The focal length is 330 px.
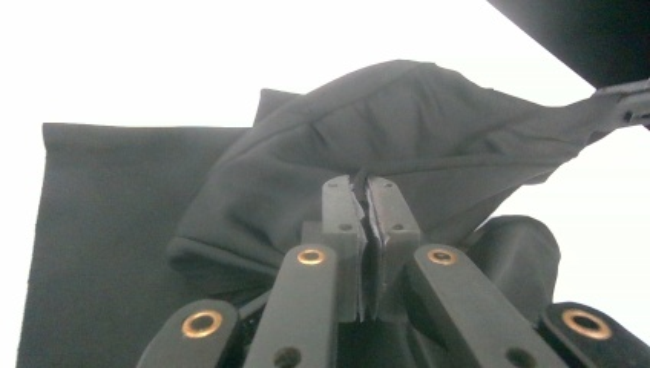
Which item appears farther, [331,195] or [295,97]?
[295,97]

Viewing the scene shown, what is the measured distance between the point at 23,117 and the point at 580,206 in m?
0.37

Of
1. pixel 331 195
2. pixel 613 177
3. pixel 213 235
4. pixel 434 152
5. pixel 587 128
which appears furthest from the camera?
pixel 613 177

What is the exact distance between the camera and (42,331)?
0.363 ft

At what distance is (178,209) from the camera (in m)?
0.14

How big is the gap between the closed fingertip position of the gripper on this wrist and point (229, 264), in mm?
53

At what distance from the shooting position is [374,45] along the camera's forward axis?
11.25 inches

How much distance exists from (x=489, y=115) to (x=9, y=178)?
24.9 centimetres

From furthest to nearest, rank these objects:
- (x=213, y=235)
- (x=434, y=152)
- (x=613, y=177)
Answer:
(x=613, y=177) → (x=434, y=152) → (x=213, y=235)

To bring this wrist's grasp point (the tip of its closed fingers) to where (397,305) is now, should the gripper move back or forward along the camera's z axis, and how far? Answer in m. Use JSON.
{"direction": "back", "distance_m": 0.030}

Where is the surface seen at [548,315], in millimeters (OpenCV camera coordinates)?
(38, 23, 57)

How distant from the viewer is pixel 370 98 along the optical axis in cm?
18.8

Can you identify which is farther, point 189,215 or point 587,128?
point 587,128

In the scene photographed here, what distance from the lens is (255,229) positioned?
0.14 metres

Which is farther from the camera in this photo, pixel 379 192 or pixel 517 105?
pixel 517 105

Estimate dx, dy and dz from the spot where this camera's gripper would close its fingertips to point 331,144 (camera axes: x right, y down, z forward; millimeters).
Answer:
(-6, -29, 67)

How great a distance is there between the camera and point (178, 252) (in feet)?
0.40

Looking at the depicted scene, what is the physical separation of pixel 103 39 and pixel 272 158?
121 mm

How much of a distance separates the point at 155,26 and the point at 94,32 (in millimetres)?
34

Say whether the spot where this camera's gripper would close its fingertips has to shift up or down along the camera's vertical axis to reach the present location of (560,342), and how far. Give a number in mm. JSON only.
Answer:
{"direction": "down", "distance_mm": 18}

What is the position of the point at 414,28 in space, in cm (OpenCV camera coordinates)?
(9.0, -15.6, 33.2)

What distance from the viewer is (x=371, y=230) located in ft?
0.29

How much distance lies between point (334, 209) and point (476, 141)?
0.15 meters

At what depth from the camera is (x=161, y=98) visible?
0.18 meters

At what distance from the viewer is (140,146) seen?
0.518 feet

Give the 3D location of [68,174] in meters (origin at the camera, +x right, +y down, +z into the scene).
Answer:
(-0.109, -0.004, 0.140)

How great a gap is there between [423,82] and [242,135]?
0.366ft
